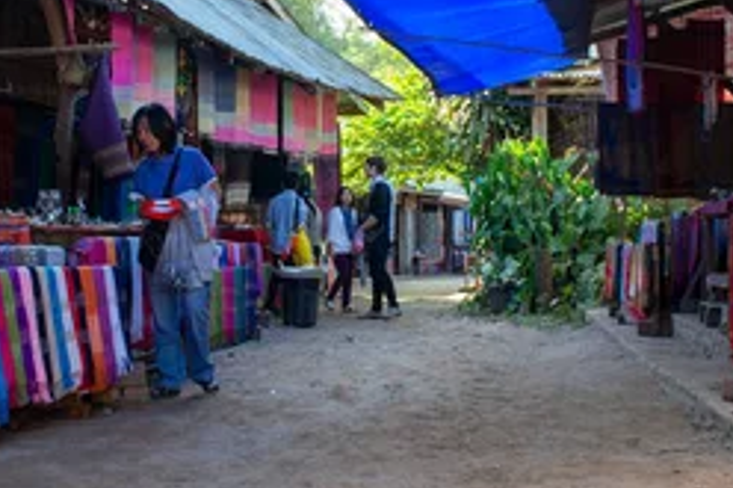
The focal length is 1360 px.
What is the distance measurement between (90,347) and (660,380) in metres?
3.74

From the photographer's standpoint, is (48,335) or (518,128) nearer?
(48,335)

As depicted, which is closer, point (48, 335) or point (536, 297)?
point (48, 335)

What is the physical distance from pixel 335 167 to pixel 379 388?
35.5 feet

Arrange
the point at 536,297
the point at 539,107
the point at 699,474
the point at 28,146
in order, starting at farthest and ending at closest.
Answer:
the point at 539,107
the point at 536,297
the point at 28,146
the point at 699,474

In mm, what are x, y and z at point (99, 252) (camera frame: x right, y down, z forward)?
(-1515, 49, 7659)

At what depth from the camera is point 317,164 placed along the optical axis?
19597mm

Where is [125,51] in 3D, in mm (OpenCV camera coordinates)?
(-2041, -1625, 11352)

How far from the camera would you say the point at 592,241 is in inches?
659

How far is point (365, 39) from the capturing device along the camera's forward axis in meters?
69.0

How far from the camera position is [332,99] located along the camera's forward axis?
18.5 meters

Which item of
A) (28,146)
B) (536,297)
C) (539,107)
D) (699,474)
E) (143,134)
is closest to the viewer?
(699,474)

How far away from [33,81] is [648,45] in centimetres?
635

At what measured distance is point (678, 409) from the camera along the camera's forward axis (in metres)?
7.67

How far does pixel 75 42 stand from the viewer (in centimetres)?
1048

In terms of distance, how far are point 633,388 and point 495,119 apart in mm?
18663

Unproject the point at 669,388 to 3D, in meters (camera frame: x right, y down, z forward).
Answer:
(1.83, 0.87, 8.42)

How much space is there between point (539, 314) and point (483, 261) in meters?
1.54

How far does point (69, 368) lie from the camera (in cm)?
677

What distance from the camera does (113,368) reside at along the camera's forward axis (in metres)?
7.30

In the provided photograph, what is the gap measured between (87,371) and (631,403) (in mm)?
3121

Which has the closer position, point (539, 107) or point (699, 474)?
point (699, 474)

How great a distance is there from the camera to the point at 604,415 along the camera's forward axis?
7.56m
